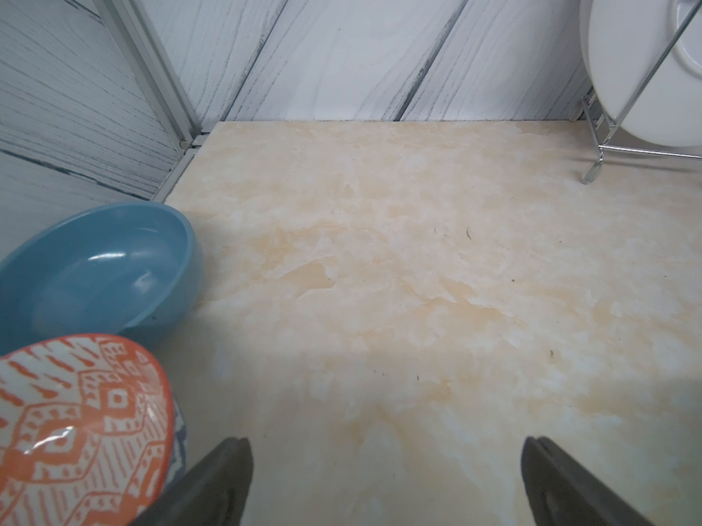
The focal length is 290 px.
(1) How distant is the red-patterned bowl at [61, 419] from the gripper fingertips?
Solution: about 16.0 centimeters
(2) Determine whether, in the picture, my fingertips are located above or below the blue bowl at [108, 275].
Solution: below
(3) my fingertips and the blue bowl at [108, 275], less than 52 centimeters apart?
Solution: yes
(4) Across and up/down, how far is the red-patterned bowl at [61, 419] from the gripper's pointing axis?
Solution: 15.3 centimeters to the left; 3.3 centimeters down
